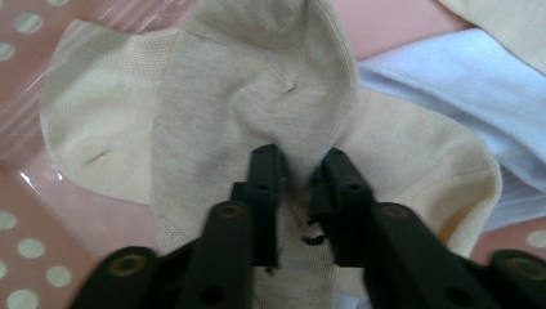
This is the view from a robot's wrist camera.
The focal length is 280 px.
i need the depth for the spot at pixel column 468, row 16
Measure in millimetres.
122 mm
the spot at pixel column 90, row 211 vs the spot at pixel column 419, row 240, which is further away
The spot at pixel column 90, row 211
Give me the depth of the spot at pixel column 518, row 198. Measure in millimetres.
114 mm
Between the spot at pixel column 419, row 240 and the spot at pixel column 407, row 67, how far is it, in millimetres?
78 mm
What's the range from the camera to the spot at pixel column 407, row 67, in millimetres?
113 mm
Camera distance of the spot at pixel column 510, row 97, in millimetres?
110 mm
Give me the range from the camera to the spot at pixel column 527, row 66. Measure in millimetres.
120 mm
